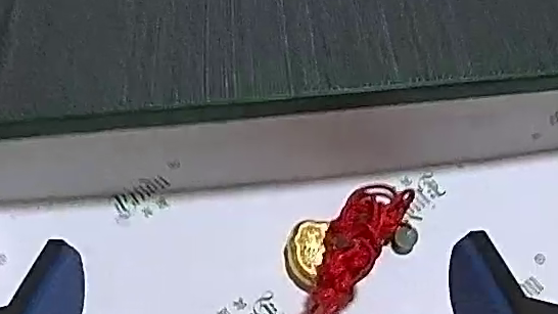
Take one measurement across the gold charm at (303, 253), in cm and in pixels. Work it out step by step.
True size: about 1.8 cm
Edge pixels: (296, 284), (312, 220)
Size in pixels = sqrt((312 - 296)^2 + (284 - 220)^2) = 66 px
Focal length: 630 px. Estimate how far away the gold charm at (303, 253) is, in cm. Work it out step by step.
Distance from the camera = focal length * true size / size in pixels = 630 * 1.8 / 66 = 17.2 cm
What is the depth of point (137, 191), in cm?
17.2
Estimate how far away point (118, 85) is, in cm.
22.6
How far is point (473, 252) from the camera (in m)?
0.108
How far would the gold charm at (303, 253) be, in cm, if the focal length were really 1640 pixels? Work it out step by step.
Distance from the camera = focal length * true size / size in pixels = 1640 * 1.8 / 66 = 44.7 cm
